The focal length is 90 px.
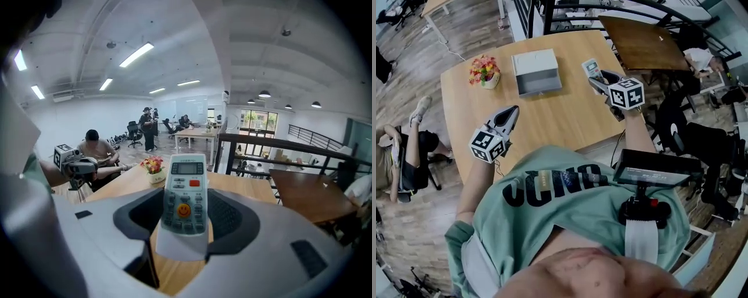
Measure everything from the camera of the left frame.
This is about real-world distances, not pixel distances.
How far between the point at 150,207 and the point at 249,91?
768.6cm

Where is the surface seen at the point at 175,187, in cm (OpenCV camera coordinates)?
(-1.4, 4.8, 9.7)

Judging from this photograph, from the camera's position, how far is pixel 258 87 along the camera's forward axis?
3.908m

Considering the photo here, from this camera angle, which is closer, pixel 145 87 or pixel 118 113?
pixel 118 113

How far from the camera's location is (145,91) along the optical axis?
4989mm

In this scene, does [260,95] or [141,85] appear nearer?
[260,95]

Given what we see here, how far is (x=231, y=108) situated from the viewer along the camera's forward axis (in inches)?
234.43

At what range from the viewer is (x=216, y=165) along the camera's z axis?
39.22 inches

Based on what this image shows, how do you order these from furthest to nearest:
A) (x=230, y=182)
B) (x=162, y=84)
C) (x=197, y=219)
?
1. (x=162, y=84)
2. (x=230, y=182)
3. (x=197, y=219)

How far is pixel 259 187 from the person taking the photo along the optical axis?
18.78 inches

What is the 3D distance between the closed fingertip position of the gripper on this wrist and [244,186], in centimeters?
60.9

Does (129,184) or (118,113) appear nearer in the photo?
(129,184)

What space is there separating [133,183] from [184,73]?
209.32 inches

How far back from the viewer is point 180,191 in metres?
0.095

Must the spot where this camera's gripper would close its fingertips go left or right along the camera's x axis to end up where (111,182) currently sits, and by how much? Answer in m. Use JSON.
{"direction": "left", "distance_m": 0.618}

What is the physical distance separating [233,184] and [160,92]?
6.639 m

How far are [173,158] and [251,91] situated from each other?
7.634 meters

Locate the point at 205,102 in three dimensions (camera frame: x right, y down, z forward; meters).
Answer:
(1.030, -2.553, 4.723)

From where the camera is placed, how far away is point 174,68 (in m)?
3.396

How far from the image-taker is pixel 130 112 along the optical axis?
4593mm

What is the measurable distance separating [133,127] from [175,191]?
3.956 meters

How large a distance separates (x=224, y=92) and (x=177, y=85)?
5366mm

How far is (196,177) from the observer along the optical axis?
0.330 feet

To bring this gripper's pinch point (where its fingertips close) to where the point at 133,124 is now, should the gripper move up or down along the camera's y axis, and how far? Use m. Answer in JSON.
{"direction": "up", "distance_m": 0.972}

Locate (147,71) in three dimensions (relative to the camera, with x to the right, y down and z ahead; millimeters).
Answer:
(-1962, -3623, 3239)

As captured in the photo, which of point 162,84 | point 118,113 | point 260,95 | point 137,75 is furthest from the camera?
point 162,84

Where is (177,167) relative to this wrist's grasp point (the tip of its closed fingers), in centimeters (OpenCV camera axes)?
(-0.6, -2.7, 0.2)
